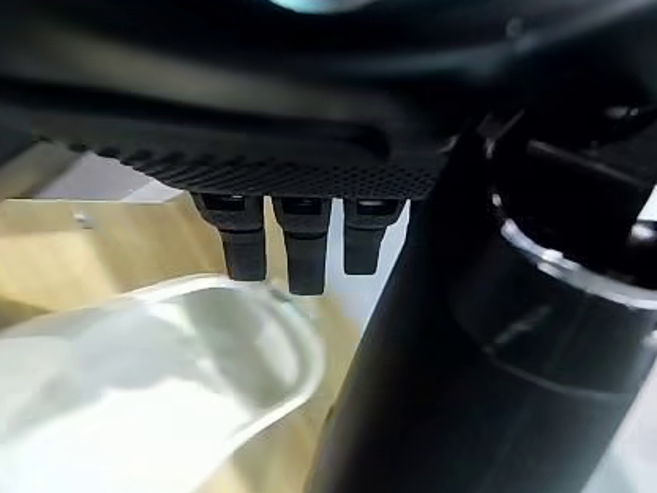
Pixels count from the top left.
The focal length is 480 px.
Which one is more distant from the lens: the surface at <250, 242> or the surface at <581, 470>? surface at <250, 242>
I need to know: is the surface at <408, 425> nearer the camera than the surface at <269, 334> is? Reply YES or NO. YES
How far do you reckon the surface at <250, 242> is from the surface at <340, 190>? (Unit: millimetres) Digits only. 60
depth of the surface at <381, 327>
(Unit: millimetres) Digits only. 72
Where along the depth axis is the surface at <329, 173>, counting from the camera? (Unit: millimetres) Digits only. 76
What depth would a depth sensor at the camera report for the surface at <340, 190>? (Unit: millimetres) Digits only. 85
